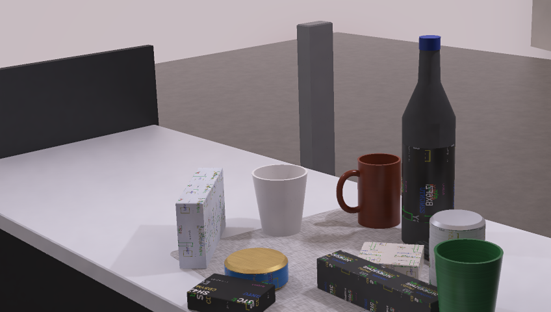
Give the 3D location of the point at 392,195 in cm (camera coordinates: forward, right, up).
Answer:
(143.9, 17.7, -6.1)

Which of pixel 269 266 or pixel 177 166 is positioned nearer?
pixel 269 266

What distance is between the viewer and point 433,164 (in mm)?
1329

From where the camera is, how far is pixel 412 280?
1.153 m

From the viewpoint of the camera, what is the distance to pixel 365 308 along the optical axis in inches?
46.33

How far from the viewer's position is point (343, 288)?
1.202 meters

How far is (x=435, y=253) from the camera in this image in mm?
1046

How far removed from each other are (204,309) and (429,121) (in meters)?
0.407

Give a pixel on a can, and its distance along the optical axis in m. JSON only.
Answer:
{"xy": [258, 266], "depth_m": 1.232}

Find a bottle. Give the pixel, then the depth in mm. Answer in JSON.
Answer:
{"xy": [427, 147], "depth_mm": 1323}

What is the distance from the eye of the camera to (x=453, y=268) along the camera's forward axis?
1023mm

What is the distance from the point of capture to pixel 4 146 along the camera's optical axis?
190.5 centimetres

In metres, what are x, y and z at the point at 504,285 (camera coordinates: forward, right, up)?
(1.236, 0.299, -0.169)

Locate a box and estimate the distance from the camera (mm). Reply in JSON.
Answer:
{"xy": [373, 285], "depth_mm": 1156}

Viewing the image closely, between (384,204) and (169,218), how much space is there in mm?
350

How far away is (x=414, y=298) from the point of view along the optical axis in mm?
1106

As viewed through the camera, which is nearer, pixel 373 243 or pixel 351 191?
pixel 373 243

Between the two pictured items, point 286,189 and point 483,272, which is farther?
point 286,189

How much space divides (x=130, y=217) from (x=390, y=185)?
42.8 cm

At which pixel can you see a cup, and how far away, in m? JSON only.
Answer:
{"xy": [280, 197], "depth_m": 1.403}

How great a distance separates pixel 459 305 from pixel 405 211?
13.58 inches
